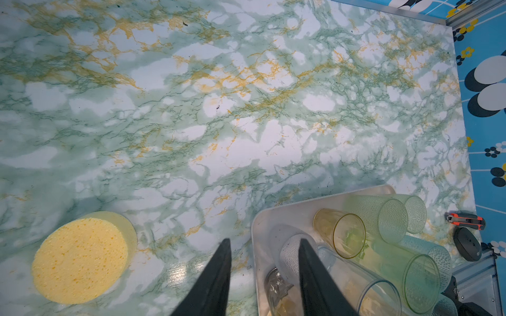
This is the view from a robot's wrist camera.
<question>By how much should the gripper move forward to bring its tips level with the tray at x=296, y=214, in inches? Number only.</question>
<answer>8</answer>
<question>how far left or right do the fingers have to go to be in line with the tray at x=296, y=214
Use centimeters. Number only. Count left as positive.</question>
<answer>-7</answer>
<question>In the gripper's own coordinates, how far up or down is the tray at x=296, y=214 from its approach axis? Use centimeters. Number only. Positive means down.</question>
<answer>20</answer>
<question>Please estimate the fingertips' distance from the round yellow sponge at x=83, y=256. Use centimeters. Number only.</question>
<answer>29</answer>
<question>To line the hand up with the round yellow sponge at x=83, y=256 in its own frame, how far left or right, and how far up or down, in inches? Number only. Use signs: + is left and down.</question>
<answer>9, 6</answer>
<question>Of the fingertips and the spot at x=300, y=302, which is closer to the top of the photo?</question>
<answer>the fingertips</answer>
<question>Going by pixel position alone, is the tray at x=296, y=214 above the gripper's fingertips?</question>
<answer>yes</answer>
